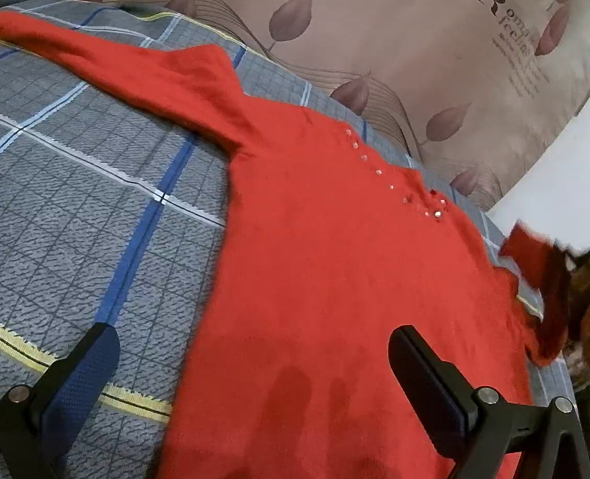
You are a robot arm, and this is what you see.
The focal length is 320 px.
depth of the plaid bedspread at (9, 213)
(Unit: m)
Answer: 0.105 m
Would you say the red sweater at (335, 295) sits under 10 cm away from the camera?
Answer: no
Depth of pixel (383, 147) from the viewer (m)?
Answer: 0.463 m
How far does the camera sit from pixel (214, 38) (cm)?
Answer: 35.8 cm
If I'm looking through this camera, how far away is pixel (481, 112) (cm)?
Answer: 43.5 cm
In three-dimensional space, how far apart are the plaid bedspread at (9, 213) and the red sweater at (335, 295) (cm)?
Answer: 18.4 cm
